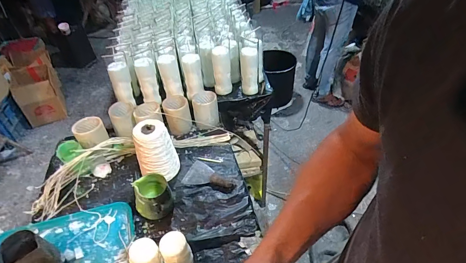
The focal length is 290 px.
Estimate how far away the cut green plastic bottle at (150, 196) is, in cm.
77.7
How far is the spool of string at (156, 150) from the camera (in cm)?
85.3
